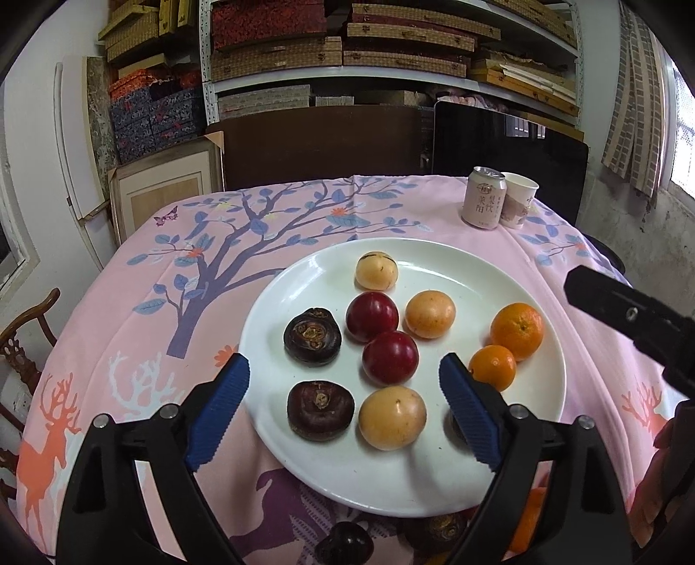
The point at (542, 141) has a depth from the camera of 33.6 in.
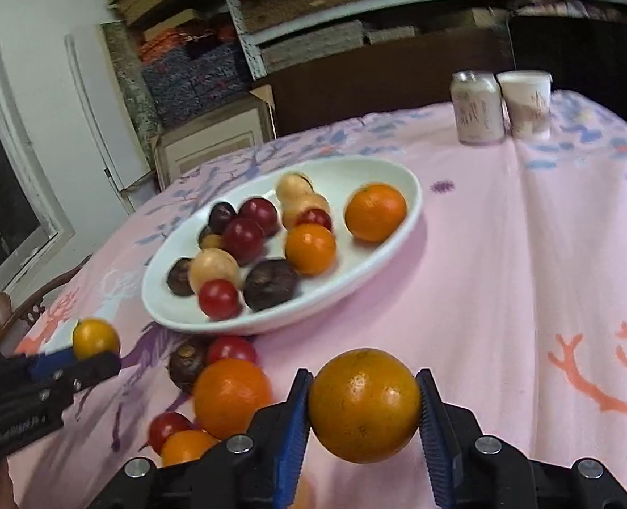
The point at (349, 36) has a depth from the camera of 42.4 in.
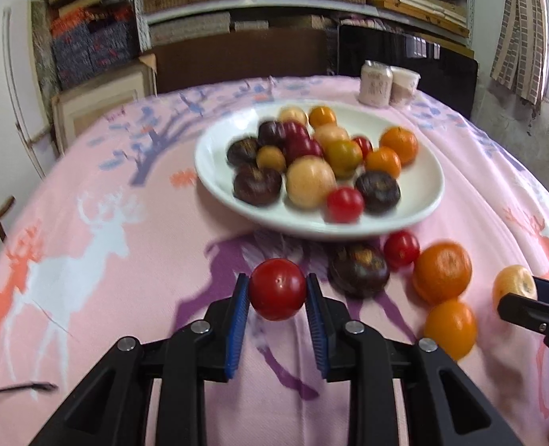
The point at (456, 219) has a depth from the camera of 7.9 in.
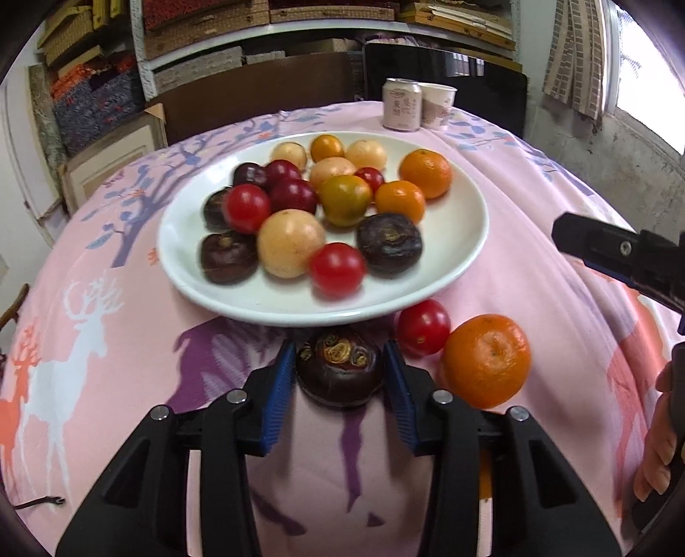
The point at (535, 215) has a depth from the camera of 8.2 in.
